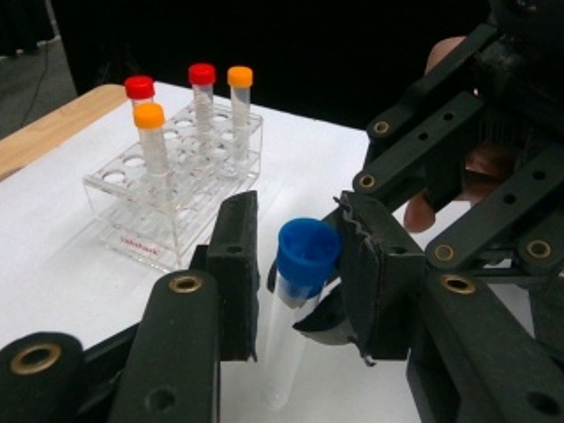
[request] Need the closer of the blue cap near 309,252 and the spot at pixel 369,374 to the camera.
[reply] The blue cap near 309,252.
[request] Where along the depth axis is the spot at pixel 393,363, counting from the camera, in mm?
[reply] 269 millimeters.
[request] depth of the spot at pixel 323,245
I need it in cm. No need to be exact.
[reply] 10 centimeters.
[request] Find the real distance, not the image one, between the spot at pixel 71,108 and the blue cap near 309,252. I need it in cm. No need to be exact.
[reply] 55 centimeters.
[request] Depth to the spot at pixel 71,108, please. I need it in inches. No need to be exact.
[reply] 21 inches.
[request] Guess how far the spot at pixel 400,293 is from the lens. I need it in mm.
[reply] 75 millimeters.
